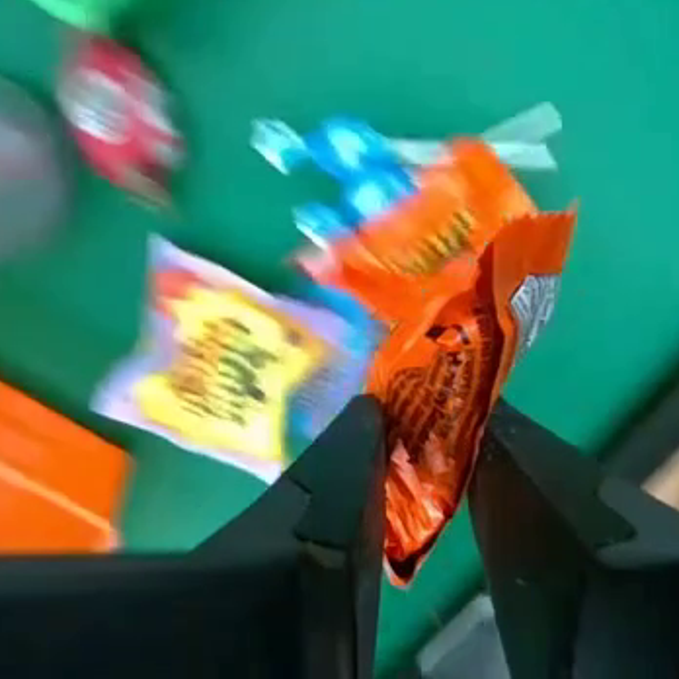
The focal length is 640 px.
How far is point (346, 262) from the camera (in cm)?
22.1
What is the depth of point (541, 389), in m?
0.252
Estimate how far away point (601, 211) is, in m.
0.229
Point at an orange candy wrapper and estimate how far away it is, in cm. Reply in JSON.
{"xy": [443, 365], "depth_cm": 9.2}
